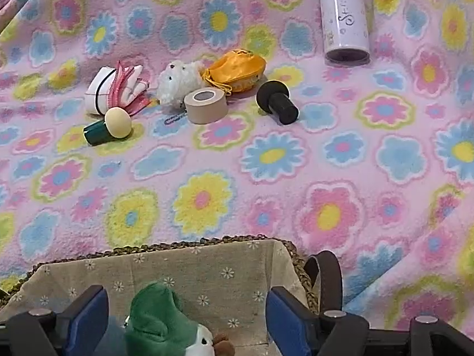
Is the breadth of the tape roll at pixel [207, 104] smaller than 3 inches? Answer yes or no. yes
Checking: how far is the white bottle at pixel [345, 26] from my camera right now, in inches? 19.2 inches
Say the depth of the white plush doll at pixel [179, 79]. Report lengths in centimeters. 50.4 centimeters
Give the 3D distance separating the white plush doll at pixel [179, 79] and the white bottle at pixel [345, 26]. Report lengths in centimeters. 22.8 centimeters
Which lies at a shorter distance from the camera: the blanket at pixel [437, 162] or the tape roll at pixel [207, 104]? the blanket
